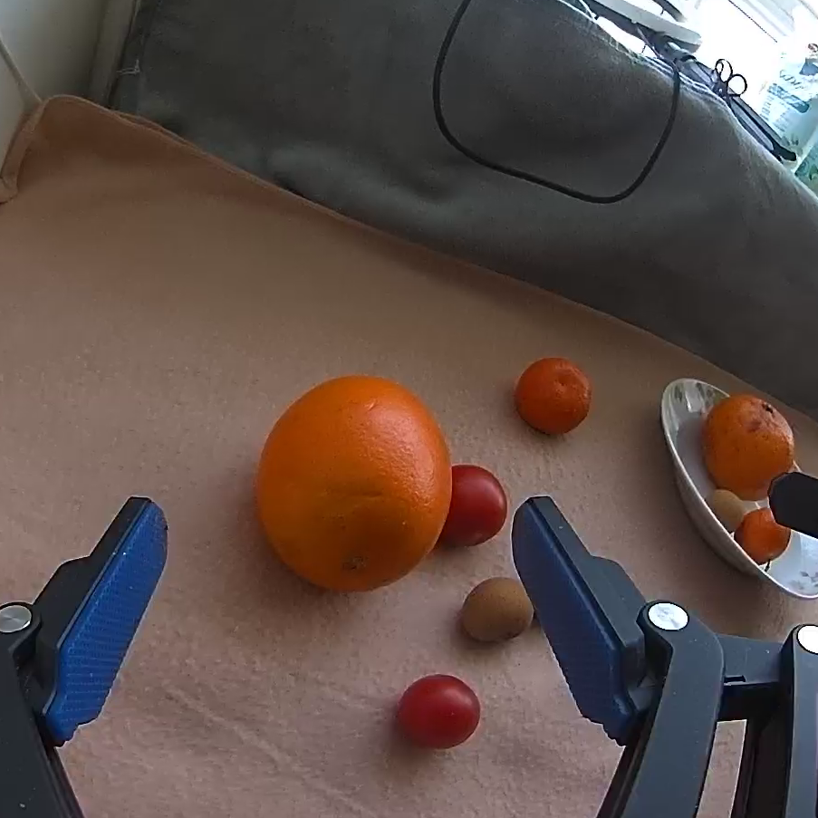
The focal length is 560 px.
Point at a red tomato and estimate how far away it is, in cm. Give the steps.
Location: (475, 504)
Endpoints: (469, 547), (483, 468)
Size in the image = √((483 - 469)² + (547 - 468)²) = 80 px
Real size ≈ 3.1 cm
Distance = focal length × real size / size in the image = 560 × 3.1 / 80 = 21.7 cm
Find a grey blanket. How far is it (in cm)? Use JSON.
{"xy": [321, 42], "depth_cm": 29.0}
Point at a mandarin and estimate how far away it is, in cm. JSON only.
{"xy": [552, 395], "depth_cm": 26.8}
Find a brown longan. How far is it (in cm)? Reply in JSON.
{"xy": [497, 610], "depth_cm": 17.3}
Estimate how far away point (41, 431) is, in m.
0.176
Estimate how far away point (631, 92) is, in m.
0.281
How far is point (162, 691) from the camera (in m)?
0.130
